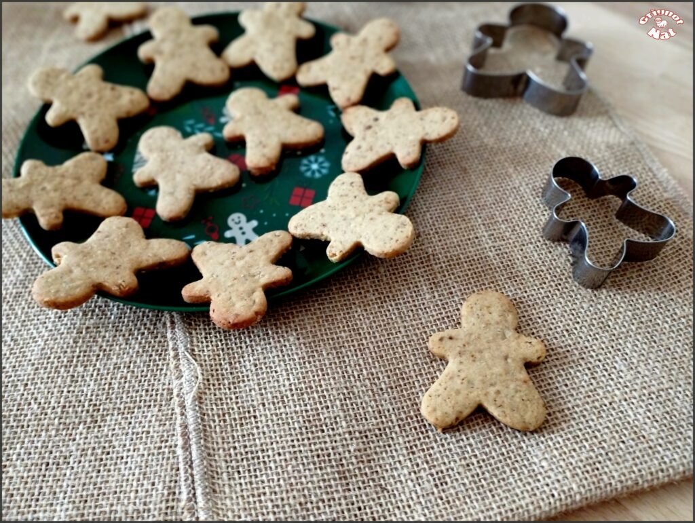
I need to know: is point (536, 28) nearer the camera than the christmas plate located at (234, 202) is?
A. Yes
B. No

B. No

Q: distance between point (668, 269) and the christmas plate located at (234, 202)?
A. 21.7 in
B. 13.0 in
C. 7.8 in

C. 7.8 in

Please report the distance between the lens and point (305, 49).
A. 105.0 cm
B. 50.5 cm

B. 50.5 cm

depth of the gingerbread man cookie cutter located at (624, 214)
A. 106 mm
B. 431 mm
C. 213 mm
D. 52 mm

B. 431 mm

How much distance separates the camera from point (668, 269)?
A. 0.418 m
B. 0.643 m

A. 0.418 m

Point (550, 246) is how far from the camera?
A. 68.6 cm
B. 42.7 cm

B. 42.7 cm

